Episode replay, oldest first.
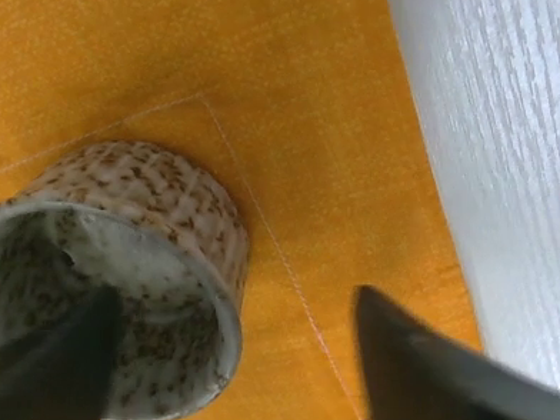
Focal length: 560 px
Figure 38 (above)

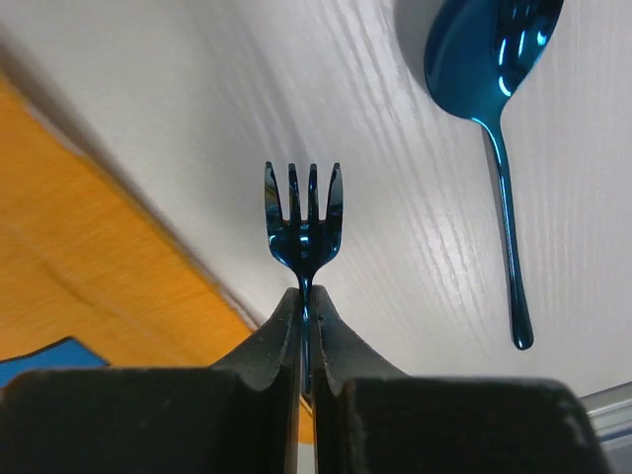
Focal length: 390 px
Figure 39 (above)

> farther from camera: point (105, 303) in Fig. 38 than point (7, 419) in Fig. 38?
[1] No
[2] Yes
2
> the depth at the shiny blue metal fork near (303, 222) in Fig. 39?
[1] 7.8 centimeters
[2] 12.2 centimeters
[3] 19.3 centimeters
2
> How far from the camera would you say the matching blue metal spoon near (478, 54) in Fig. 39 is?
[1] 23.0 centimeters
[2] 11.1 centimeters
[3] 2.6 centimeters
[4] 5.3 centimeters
2
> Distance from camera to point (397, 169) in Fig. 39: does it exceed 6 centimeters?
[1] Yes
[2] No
1
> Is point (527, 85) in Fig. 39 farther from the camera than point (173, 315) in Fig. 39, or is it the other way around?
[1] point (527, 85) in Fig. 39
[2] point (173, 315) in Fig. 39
2
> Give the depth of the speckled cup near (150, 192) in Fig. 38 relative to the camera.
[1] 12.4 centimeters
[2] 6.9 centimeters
1
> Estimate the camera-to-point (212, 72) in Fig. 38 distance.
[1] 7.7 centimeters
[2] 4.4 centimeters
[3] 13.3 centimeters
3
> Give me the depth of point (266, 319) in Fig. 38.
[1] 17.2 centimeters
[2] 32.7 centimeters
1
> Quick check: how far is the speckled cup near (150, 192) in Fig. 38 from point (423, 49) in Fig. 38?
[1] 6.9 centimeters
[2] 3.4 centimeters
1
